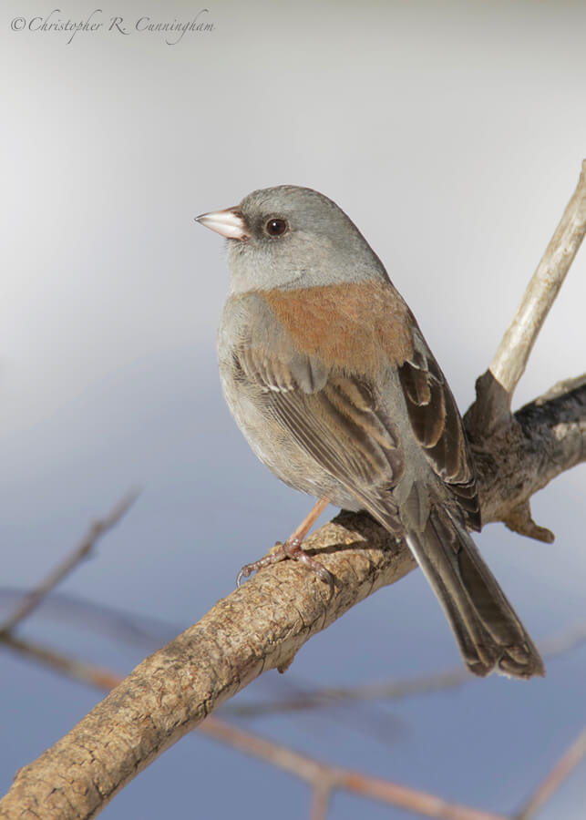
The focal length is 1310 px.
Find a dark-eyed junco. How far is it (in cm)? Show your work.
Location: (354, 404)
Endpoints: (241, 203), (519, 677)
Apparent size = sqrt((519 - 241)**2 + (677 - 203)**2) = 550 px
Actual size ~ 13.3 cm
Distance from the camera = focal length * actual size / apparent size = 1310 * 13.3 / 550 = 31.7 cm
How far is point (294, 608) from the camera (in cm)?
28.9
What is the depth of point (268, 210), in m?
0.355
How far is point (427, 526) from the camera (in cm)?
29.5
